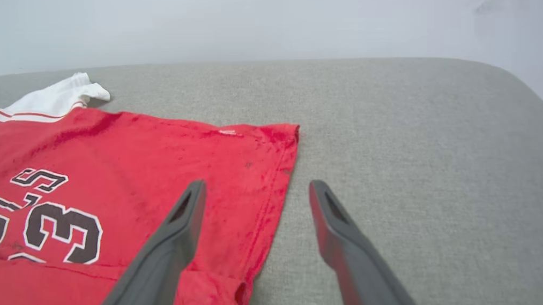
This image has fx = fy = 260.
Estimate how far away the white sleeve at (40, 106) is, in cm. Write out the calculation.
Real size ≈ 13.4 cm
Edge pixels: (5, 121), (98, 84)
Size in the image = √((98 − 5)² + (121 − 84)²) = 100 px
Distance = focal length × real size / size in the image = 260 × 13.4 / 100 = 34.8 cm
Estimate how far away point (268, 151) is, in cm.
25.8
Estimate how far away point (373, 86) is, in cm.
33.5
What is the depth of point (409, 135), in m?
0.27
